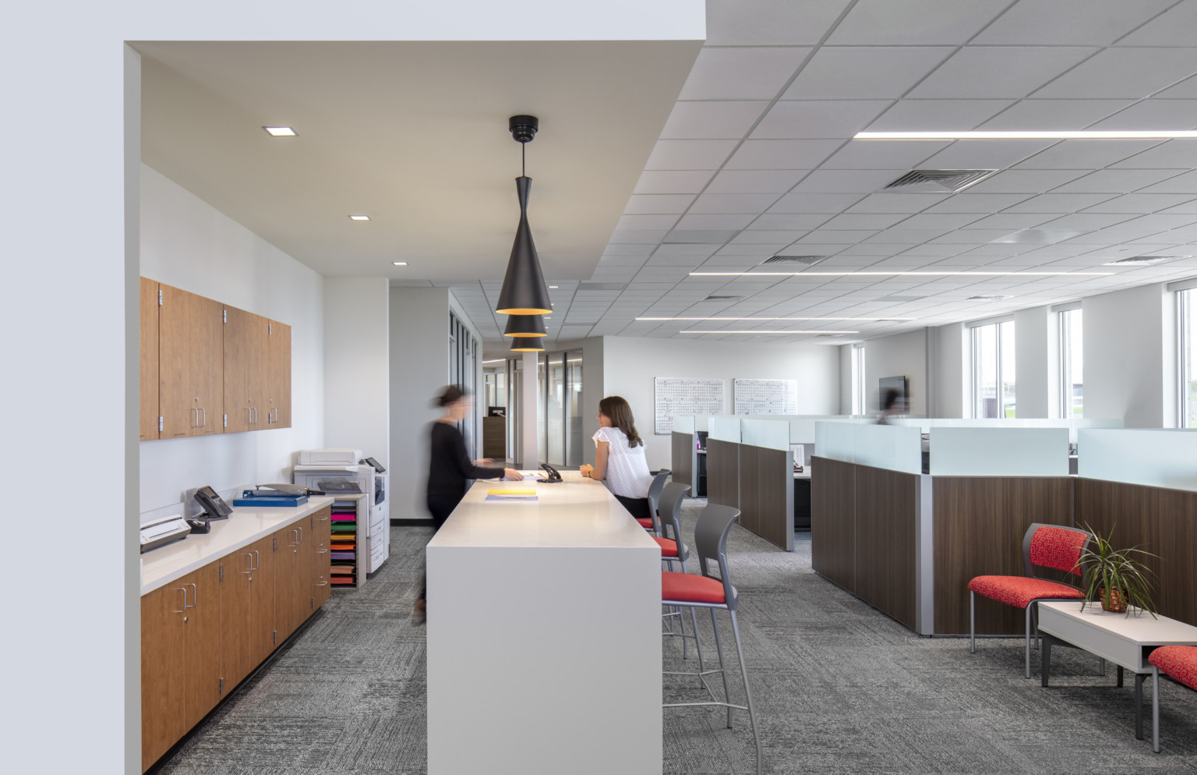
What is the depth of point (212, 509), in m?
4.13
